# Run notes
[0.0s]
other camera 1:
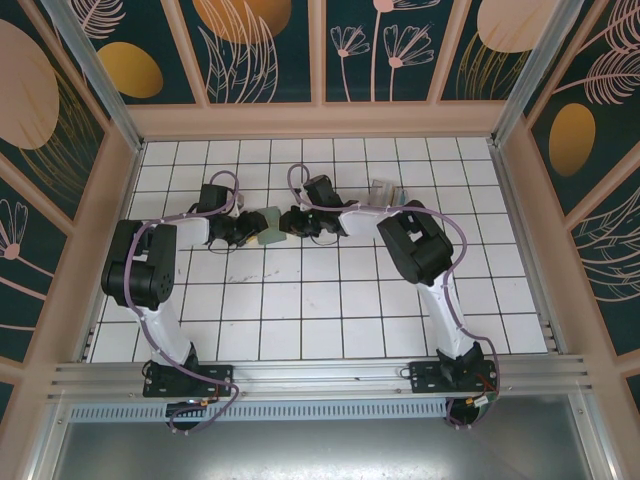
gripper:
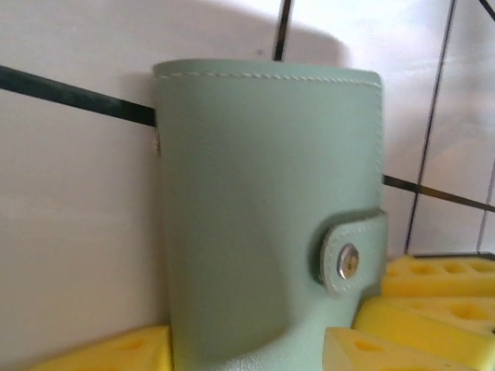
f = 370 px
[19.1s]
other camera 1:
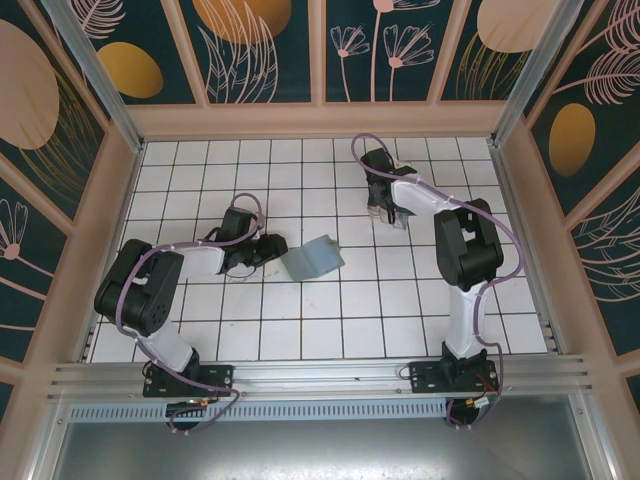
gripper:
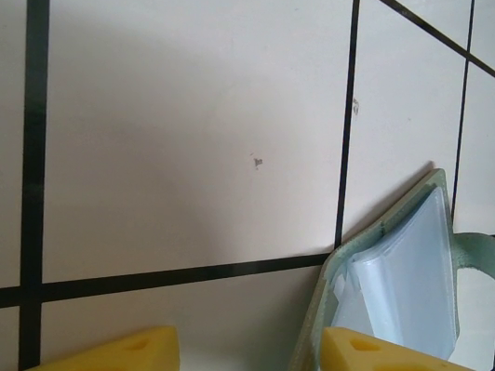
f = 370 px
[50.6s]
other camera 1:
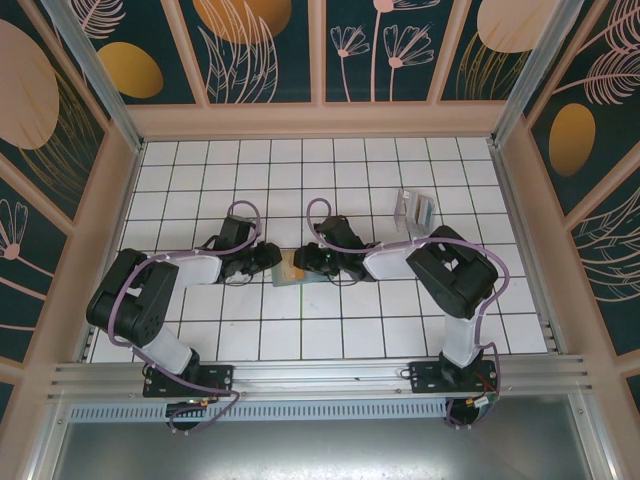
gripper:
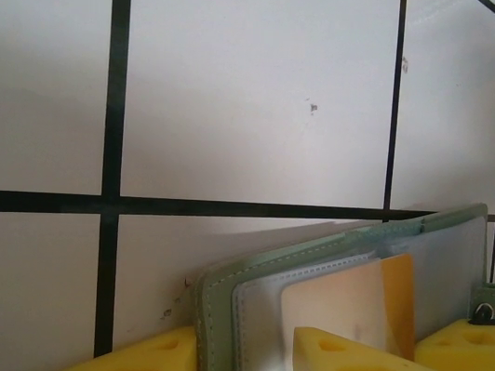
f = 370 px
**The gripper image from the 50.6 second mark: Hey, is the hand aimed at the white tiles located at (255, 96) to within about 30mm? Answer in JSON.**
{"answer": false}

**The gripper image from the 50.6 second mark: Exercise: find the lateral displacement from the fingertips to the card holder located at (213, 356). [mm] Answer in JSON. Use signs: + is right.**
{"right_mm": -9}

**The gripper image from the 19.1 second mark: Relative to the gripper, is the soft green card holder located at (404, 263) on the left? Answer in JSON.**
{"answer": false}

